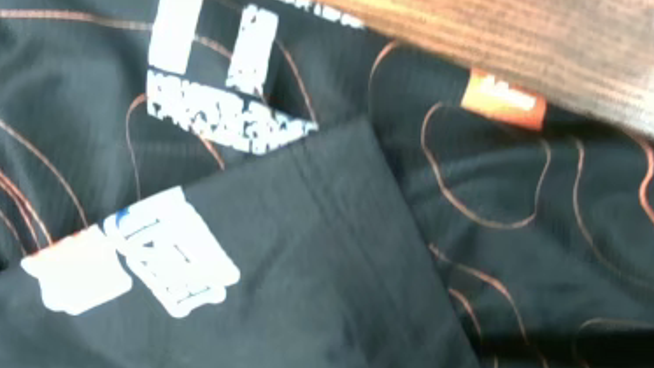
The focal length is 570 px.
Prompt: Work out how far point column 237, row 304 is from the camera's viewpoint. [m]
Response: 0.186

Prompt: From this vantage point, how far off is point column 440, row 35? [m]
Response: 0.160

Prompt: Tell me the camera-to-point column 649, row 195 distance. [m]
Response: 0.177

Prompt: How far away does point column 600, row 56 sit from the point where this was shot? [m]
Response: 0.165

